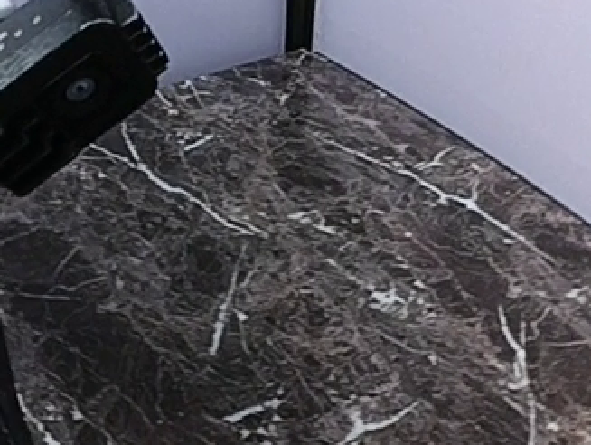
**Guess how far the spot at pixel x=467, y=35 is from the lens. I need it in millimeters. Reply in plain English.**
Looking through the camera, the spot at pixel x=467, y=35 is about 654 millimeters away.

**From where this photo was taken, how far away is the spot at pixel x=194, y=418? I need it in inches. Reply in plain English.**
Looking through the camera, the spot at pixel x=194, y=418 is about 14.8 inches away.

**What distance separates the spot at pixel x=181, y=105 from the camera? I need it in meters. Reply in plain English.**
The spot at pixel x=181, y=105 is at a depth of 0.681 meters.

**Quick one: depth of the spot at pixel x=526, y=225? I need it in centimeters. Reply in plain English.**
The spot at pixel x=526, y=225 lies at roughly 56.2 centimeters from the camera.

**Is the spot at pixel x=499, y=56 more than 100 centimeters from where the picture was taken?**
no

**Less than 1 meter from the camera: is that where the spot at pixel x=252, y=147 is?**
yes

